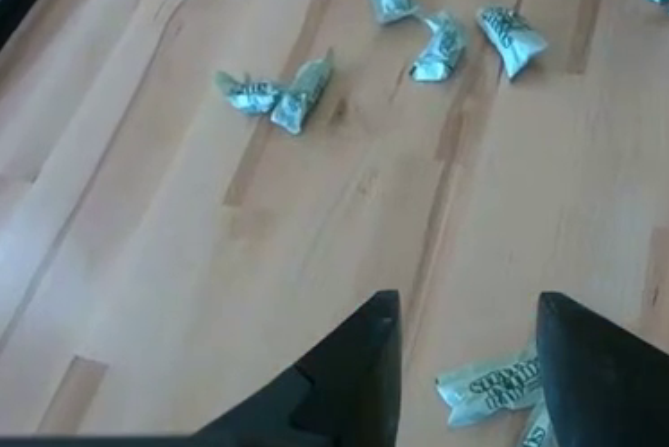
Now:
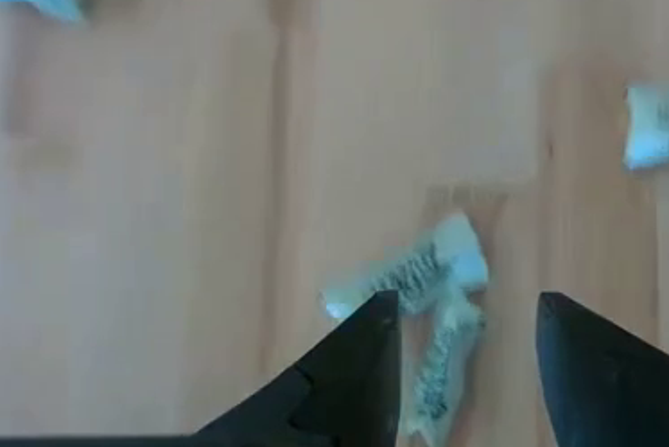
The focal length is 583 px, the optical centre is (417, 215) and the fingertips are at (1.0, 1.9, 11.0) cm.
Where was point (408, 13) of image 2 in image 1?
[549, 164]
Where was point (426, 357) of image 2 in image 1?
out of view
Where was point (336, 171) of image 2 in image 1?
[468, 280]
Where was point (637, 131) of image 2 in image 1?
out of view
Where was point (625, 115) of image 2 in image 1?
out of view
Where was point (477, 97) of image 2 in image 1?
[597, 241]
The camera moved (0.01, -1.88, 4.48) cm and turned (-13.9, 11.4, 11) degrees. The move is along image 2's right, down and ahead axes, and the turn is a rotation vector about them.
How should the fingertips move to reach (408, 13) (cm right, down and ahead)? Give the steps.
In image 1: (549, 164)
Lens distortion: small
Without the rotation = (549, 164) rotated by (13.9, -11.4, -11) degrees = (409, 4)
Parallax in y = 4 - 13 = -9 px, too small to triangulate
Estimated depth ≈ 23.1 cm
Right of the camera = (x - centre x) · depth / focal length = (408 - 417) · 23.1 / 583 = -0.4 cm
Down from the camera = (y - centre y) · depth / focal length = (13 - 215) · 23.1 / 583 = -8.0 cm
From the fingertips = (right, down, depth) - fingertips = (-0.4, -8.0, 23.1) - (1.0, 1.9, 11.0) = (-1.4, -9.9, 12.1) cm
Is that point where the fingertips would close? no
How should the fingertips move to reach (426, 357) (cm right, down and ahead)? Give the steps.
In image 1: out of view, so can't triangulate
Estimated depth ≈ 20.5 cm
Right of the camera = (x - centre x) · depth / focal length = (426 - 417) · 20.5 / 583 = 0.3 cm
Down from the camera = (y - centre y) · depth / focal length = (357 - 215) · 20.5 / 583 = 5.0 cm
From the fingertips = (right, down, depth) - fingertips = (0.3, 5.0, 20.5) - (1.0, 1.9, 11.0) = (-0.7, 3.1, 9.5) cm
Is that point where the fingertips would close? no
